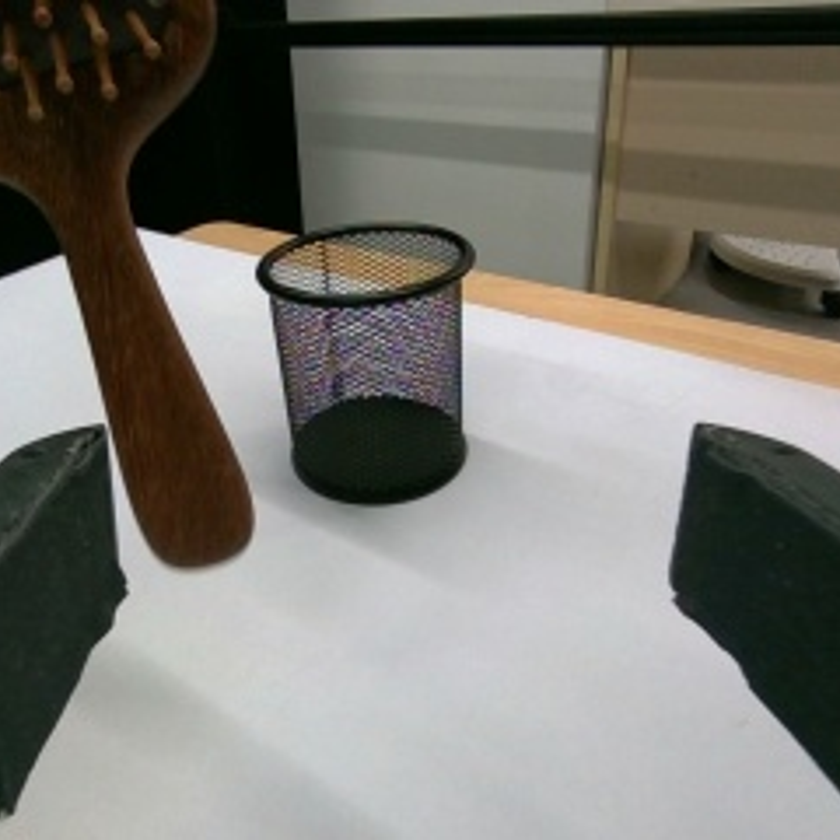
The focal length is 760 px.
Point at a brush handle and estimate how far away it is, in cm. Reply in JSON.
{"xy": [176, 453], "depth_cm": 18.7}
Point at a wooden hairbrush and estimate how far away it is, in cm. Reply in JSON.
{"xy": [15, 92], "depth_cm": 15.5}
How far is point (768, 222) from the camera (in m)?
1.308
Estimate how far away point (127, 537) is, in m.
0.330
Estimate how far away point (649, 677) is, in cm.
24.6
